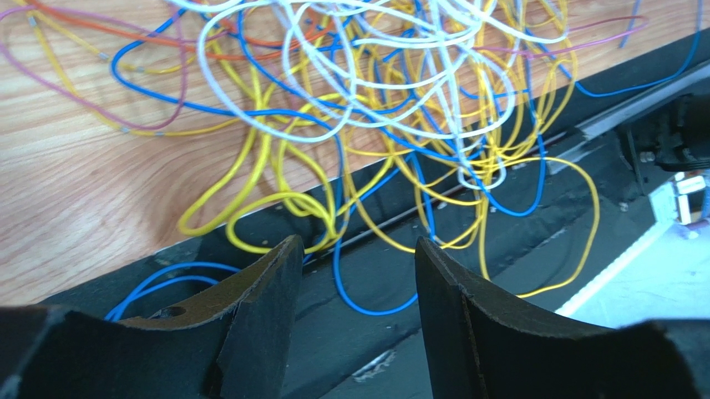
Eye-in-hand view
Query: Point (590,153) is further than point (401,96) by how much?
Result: 0.088 m
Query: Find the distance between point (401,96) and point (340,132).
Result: 0.046 m
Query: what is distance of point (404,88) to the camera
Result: 0.203 m
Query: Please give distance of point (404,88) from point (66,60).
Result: 0.155 m
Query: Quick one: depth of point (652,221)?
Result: 0.335 m
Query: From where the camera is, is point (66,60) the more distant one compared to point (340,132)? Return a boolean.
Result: false
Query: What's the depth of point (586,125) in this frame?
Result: 0.301 m
